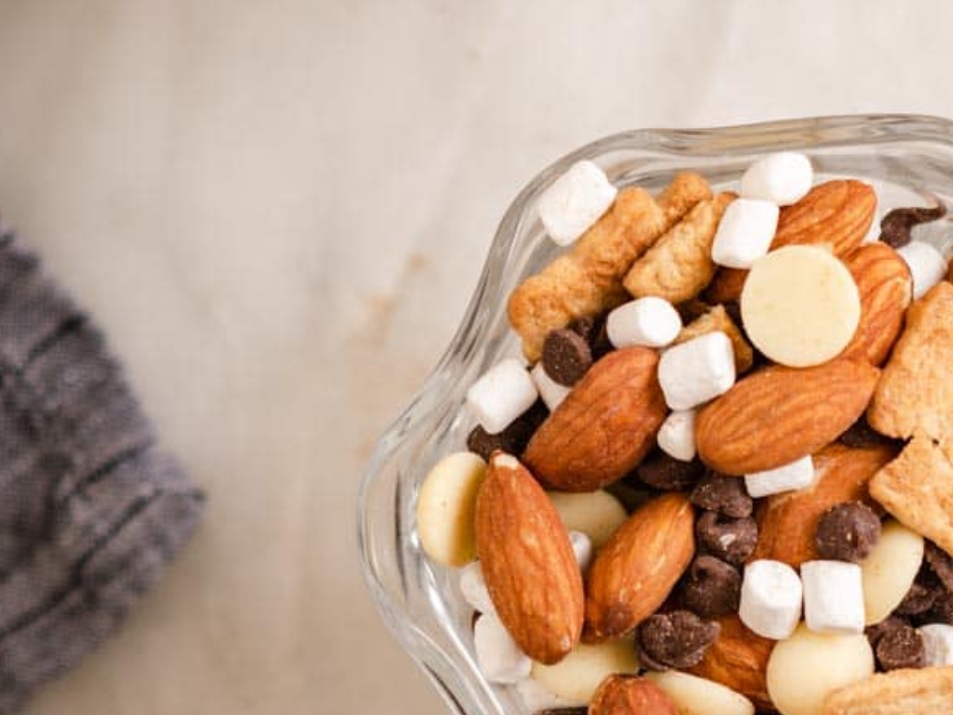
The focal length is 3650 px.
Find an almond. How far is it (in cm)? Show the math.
Pixel: (529, 562)
Opposite edges: (500, 459), (556, 661)
Apparent span = sqrt((556 - 500)^2 + (661 - 459)^2) = 210 px
Physical span ≈ 2.3 cm
Depth = focal length * physical span / apparent span = 3650 * 2.3 / 210 = 40.0 cm
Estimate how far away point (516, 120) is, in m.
0.475
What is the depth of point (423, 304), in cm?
47.7
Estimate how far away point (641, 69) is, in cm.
47.3
